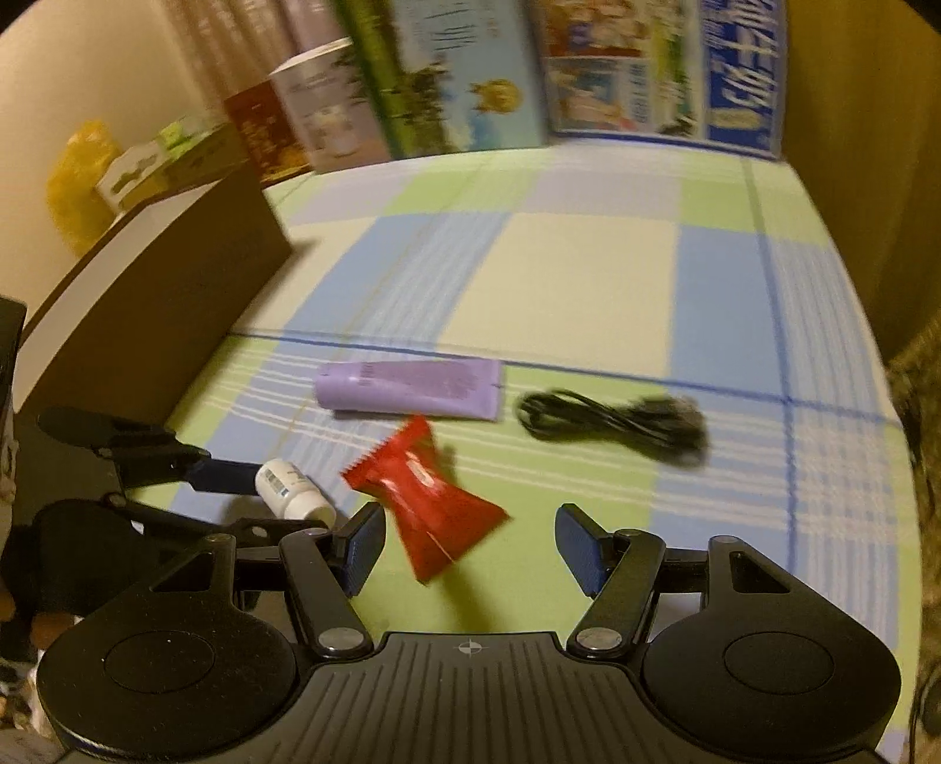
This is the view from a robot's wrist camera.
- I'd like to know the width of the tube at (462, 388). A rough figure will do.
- 3 cm
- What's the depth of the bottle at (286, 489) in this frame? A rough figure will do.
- 21 cm
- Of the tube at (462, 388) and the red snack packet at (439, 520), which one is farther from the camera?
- The tube
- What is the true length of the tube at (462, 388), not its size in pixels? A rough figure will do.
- 11 cm
